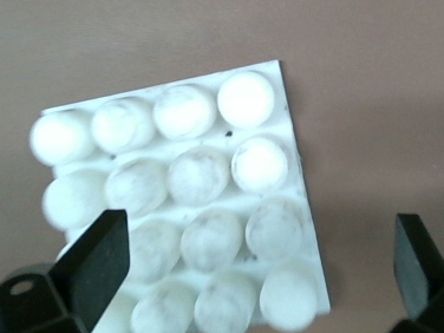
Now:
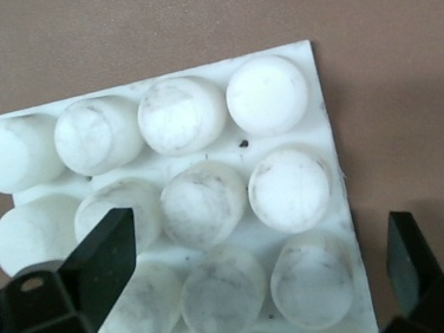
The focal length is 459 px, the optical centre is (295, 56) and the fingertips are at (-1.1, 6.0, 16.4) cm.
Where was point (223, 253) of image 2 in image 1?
[212, 211]
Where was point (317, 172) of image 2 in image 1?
[279, 154]
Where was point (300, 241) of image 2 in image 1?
[267, 202]
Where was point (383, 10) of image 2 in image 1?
[331, 39]
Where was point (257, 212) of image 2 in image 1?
[237, 181]
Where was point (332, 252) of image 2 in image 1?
[289, 210]
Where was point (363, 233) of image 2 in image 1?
[313, 199]
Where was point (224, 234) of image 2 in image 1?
[214, 196]
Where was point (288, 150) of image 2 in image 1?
[260, 138]
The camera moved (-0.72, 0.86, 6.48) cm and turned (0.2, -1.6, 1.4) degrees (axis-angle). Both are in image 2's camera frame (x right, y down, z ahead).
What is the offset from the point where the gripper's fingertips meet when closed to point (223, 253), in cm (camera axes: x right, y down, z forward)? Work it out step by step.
Same point in image 1: (212, 211)
Lens distortion: small
Corrected for the turn = (212, 211) rotated by (-0.2, 1.6, -1.4) degrees = (229, 214)
Shift in y = 214 - 253 = -39 px
Pixels from centre = 214 - 56 = 158 px
Depth = (focal length * move down - pixels from centre * move ahead) / shift = (459 * 0.86 - 158 * 6.48) / (-39) = (394.74 - 1023.84) / (-39) = -629.1 / (-39) = 16.1 cm
Right of the camera = (x - centre x) * depth / focal length = (223 - 295) * 16.1 / 459 = -2.5 cm
Down from the camera = (y - centre y) * depth / focal length = (253 - 56) * 16.1 / 459 = 6.9 cm
From the fingertips = (right, down, depth) - fingertips = (-2.5, 6.9, 16.1) - (-1.1, 6.0, 16.4) = (-1.4, 0.9, -0.3) cm
Would the fingertips close on that exact spot? yes
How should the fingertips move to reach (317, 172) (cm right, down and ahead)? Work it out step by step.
Same point in image 1: (279, 154)
Lens distortion: small
Corrected for the turn = (279, 154) rotated by (-0.2, 1.6, -1.4) degrees = (294, 156)
Shift in x = 294 - 317 = -23 px
Pixels from centre = 294 - 295 = -1 px
Depth = (focal length * move right - pixels from centre * move ahead) / shift = (459 * (-0.72) - (-1) * 6.48) / (-23) = (-330.48 - (-6.48)) / (-23) = -324 / (-23) = 14.1 cm
Right of the camera = (x - centre x) * depth / focal length = (317 - 295) * 14.1 / 459 = 0.7 cm
Down from the camera = (y - centre y) * depth / focal length = (172 - 56) * 14.1 / 459 = 3.6 cm
From the fingertips = (right, down, depth) - fingertips = (0.7, 3.6, 14.1) - (-1.1, 6.0, 16.4) = (1.8, -2.4, -2.3) cm
Would the fingertips close on that exact spot? no
